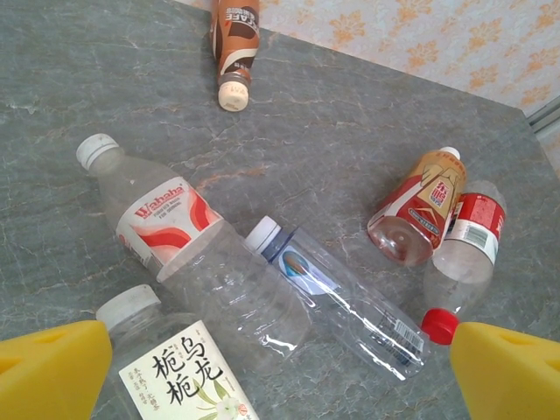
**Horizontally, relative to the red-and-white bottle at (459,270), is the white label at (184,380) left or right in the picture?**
left

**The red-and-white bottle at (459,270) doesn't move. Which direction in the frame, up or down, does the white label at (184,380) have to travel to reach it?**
up

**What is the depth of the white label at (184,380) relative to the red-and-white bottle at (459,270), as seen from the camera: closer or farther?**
closer

